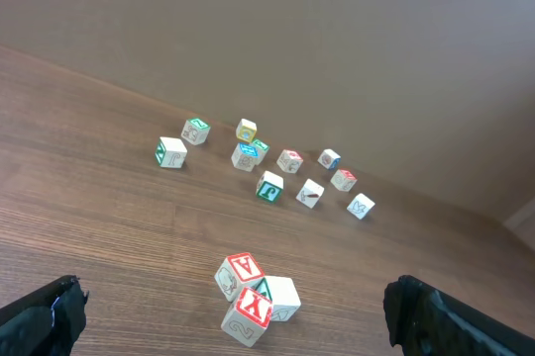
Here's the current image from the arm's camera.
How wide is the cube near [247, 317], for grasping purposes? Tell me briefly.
Best guess: 0.033 meters.

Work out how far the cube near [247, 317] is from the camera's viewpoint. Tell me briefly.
Roughly 0.254 meters from the viewpoint.

